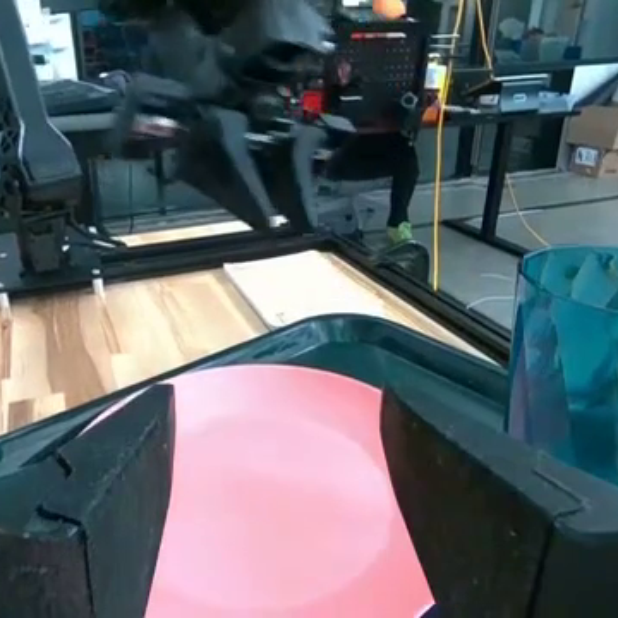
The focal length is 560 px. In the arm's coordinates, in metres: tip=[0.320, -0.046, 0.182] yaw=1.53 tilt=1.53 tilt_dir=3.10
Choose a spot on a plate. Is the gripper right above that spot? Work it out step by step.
Plate: pixel (273, 445)
Where the gripper would land: below the image
Gap right in the image ≈ 0.013 m
Gap up in the image ≈ 0.226 m
Image right, in the arm's axes = (cos(yaw), sin(yaw)) = (cos(1.53), sin(1.53)) = (0.041, 0.999)
Image up, in the arm's axes = (-sin(yaw), cos(yaw)) = (-0.999, 0.041)
Move = gap right · image right + gap up · image up = 0.013 · (0.041, 0.999) + 0.226 · (-0.999, 0.041) = (-0.225, 0.022) m
New position = tip + move = (0.320, -0.046) + (-0.225, 0.022) = (0.095, -0.024) m
Distance to move = √((-0.225)² + 0.022²) = 0.226 m
Lined up (within 0.02 m)? 0.226 ≥ 0.02, so no
